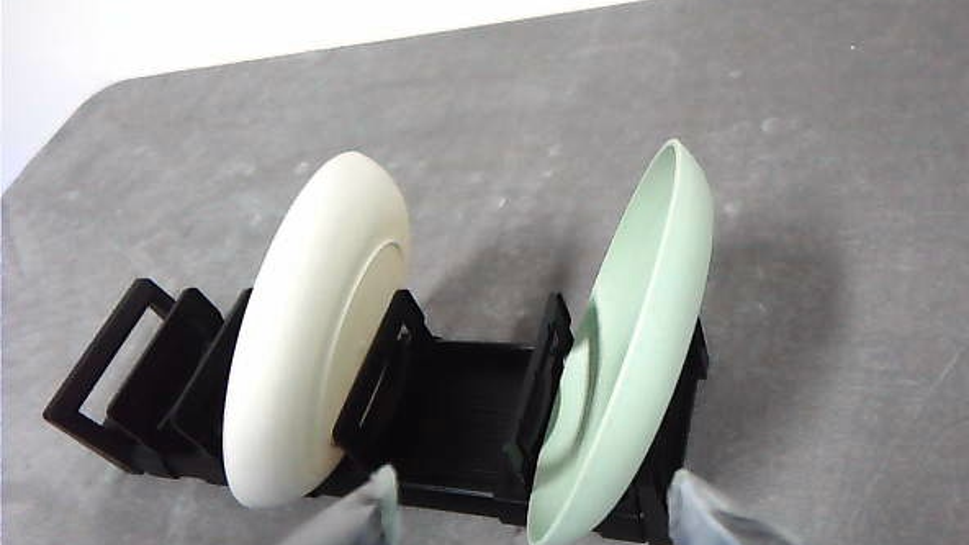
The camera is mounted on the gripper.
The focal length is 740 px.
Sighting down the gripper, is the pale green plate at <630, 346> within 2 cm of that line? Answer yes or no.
no
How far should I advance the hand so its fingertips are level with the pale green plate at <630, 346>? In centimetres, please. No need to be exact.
12
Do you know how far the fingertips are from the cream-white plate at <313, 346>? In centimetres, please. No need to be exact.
22
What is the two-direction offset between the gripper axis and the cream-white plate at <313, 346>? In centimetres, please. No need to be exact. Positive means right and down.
-10, 4
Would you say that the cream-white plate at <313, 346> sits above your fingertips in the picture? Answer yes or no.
yes
